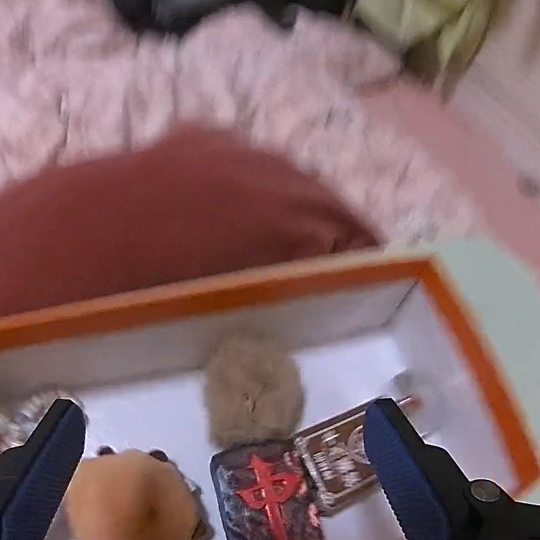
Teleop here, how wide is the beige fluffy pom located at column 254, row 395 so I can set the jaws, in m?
0.044 m
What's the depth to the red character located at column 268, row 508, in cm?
14.7 cm
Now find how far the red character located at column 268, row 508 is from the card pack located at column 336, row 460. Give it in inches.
1.5 in
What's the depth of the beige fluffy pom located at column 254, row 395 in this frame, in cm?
17.4 cm
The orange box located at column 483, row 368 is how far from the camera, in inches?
6.1 in
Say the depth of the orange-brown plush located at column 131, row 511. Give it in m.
0.134 m
